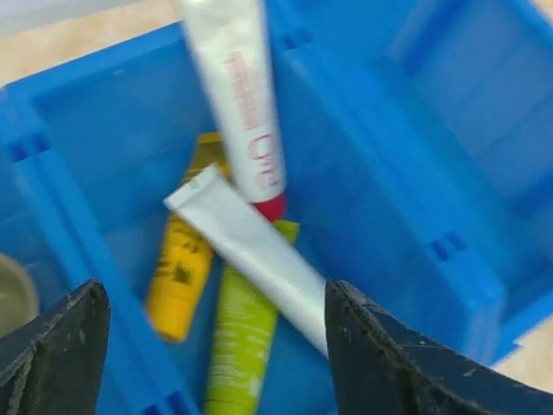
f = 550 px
Judging from the image, how far is pixel column 396, row 136 from the toothpaste tubes seen at column 259, row 255? Use cm. Just the number.
Answer:
16.6
Range to the toothpaste tubes seen at column 259, row 255? Use cm. Just the number.
Answer:
32.1
Could you estimate how far pixel column 450, row 300 is from the camera? Use cm. Just the number.
Answer:
26.7
Ranking pixel column 396, row 136 and pixel column 311, row 114 by distance from the camera, which comes out farther?
Answer:
pixel column 396, row 136
Pick the nearer of pixel column 365, row 60 and pixel column 376, row 265.
Answer:
pixel column 376, row 265
what is distance between pixel column 376, row 265 and pixel column 450, row 300
Use cm. Just the number.
Answer:
5.4
